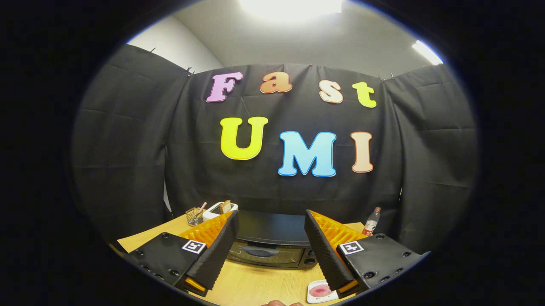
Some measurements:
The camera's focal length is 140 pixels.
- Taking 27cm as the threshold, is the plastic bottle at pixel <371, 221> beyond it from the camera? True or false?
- true
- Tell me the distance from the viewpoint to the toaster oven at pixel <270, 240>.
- 34.3cm
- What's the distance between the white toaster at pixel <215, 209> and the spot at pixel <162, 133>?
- 76.4cm
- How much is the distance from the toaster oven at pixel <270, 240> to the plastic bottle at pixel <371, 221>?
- 50.2cm
